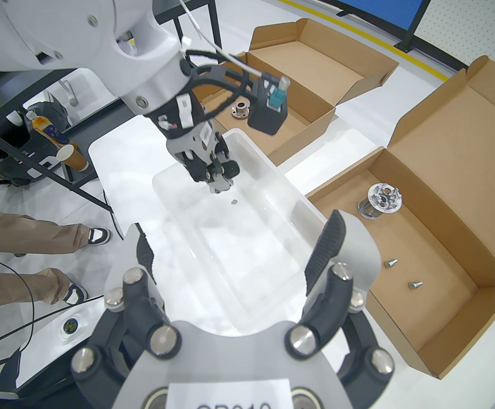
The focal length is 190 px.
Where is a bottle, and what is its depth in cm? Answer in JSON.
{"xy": [48, 129], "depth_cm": 69.6}
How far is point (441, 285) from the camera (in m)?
0.301
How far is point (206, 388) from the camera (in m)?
0.046
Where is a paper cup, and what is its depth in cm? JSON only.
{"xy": [67, 153], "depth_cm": 71.0}
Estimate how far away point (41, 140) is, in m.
1.115
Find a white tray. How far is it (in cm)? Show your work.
Position in the image: (251, 247)
Edge pixels: (188, 275), (291, 184)
Apparent size = √((291 - 188)² + (275 - 184)²) = 137 px
Real size ≈ 25.2 cm
Distance from the camera = focal length × real size / apparent size = 190 × 25.2 / 137 = 34.9 cm
